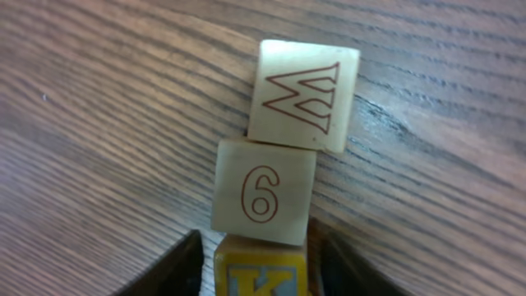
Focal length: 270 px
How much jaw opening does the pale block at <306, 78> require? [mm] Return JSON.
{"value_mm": 28}
